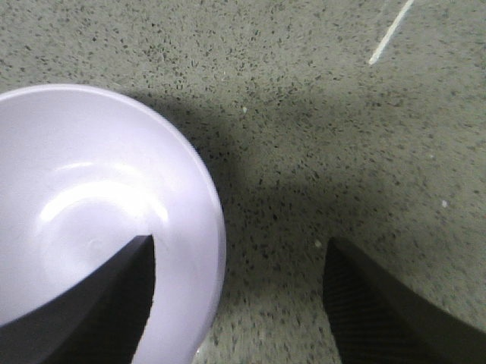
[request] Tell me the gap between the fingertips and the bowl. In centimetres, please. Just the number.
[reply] 10.9
